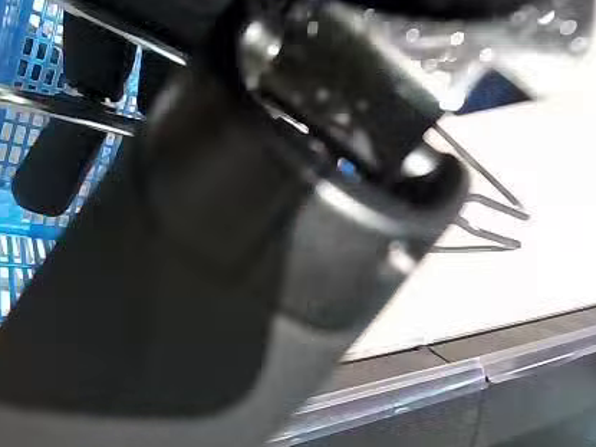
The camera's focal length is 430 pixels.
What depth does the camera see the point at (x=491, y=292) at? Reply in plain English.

Looking through the camera, the point at (x=491, y=292) is about 98.3cm away.

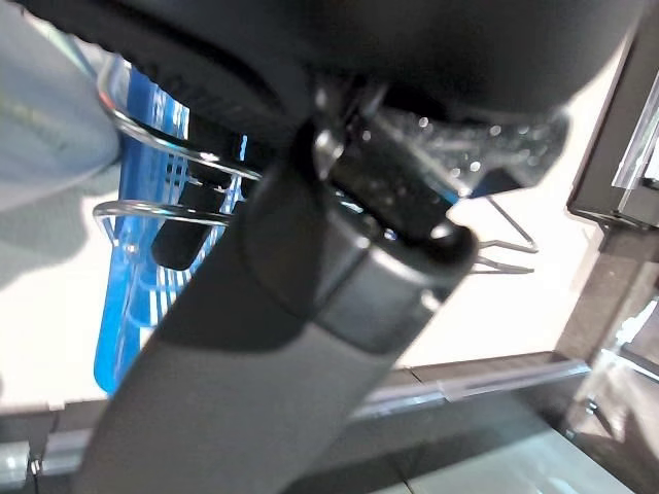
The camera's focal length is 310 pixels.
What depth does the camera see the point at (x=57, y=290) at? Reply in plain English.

Looking through the camera, the point at (x=57, y=290) is about 48.4cm away.

